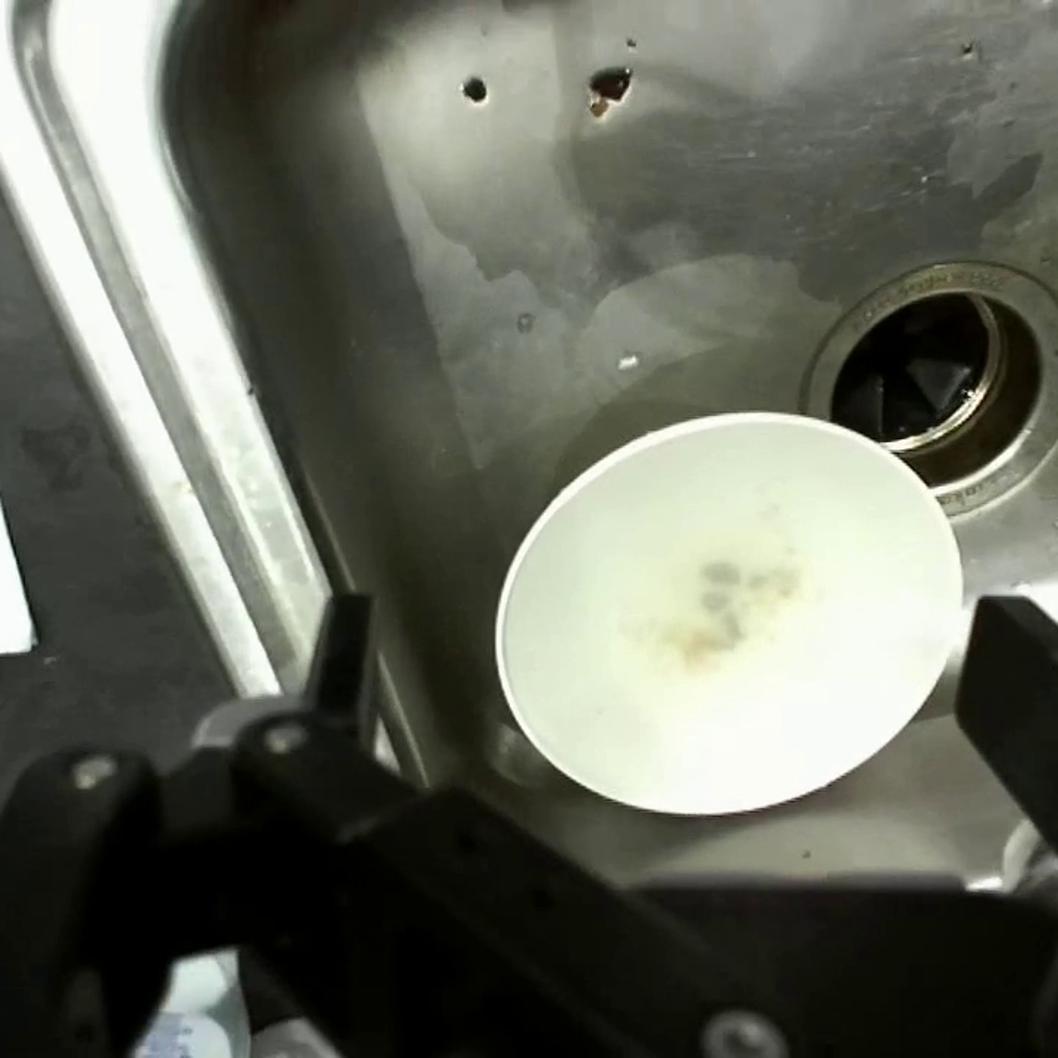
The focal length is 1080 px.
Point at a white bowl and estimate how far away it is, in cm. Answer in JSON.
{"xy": [728, 614], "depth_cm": 45.5}
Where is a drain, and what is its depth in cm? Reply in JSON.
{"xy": [942, 372], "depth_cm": 49.1}
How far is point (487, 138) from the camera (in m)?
0.391
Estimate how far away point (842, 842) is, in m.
0.436
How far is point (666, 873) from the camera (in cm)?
44.5
